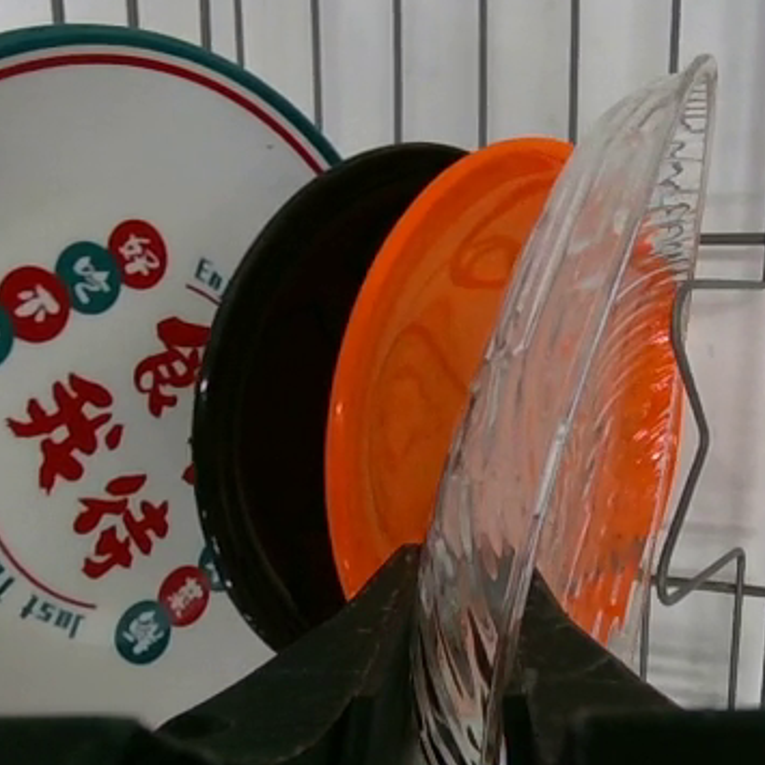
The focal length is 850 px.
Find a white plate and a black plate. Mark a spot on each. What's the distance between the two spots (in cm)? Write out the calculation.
White plate: pixel (1, 548), depth ≈ 20.5 cm
Black plate: pixel (294, 289), depth ≈ 19.4 cm
Gap across the image ≈ 9.7 cm
Depth gap = 20.5 - 19.4 = 1.1 cm
Straight-line distance = √(gap across the image² + depth gap²) = √(9.7² + 1.1²) = 9.8 cm
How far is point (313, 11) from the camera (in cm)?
30.3
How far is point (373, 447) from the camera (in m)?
0.180
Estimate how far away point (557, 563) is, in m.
0.207
